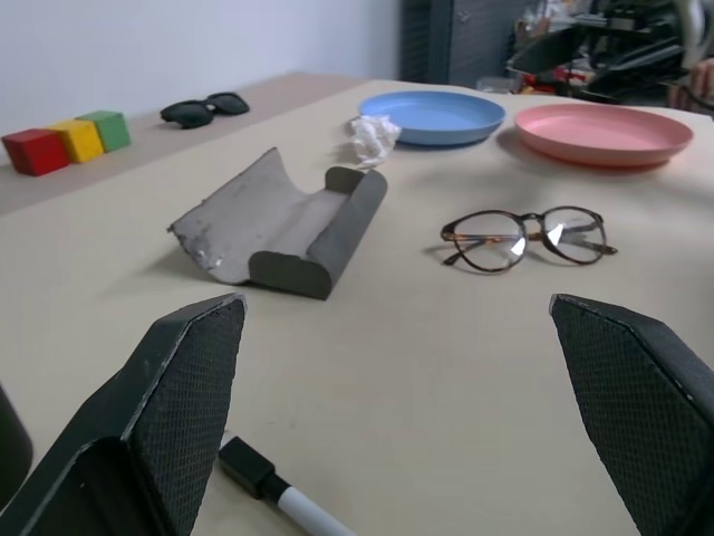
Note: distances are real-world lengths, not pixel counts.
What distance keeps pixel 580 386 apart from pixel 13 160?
614mm

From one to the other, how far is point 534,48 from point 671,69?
96 millimetres

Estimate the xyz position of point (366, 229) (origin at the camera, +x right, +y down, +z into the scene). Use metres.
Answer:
(0.009, -0.033, 0.345)

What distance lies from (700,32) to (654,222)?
137 millimetres

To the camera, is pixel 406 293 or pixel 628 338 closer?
pixel 628 338

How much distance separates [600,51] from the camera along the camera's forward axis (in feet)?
1.051

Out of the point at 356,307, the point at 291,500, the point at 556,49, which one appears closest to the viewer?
the point at 291,500

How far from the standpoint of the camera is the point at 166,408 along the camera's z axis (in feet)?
0.210

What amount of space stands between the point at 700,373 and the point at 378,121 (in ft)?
1.504

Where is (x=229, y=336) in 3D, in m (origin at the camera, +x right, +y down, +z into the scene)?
(-0.026, 0.014, 0.091)

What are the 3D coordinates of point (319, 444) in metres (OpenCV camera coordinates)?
(-0.015, 0.074, 0.187)

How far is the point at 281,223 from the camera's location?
14.55 inches

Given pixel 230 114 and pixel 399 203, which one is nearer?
pixel 399 203

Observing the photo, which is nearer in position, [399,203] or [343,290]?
[343,290]

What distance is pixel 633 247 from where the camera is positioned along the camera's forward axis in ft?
1.061

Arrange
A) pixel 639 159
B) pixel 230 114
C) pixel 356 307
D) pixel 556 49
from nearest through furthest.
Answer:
pixel 356 307, pixel 556 49, pixel 639 159, pixel 230 114

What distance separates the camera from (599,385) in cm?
8.2

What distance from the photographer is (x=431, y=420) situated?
198mm

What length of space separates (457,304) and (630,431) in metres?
0.201

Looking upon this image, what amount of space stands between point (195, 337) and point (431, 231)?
0.289 metres

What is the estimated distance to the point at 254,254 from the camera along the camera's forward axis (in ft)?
0.930

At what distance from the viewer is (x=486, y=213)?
36.8 cm

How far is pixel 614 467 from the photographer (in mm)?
77
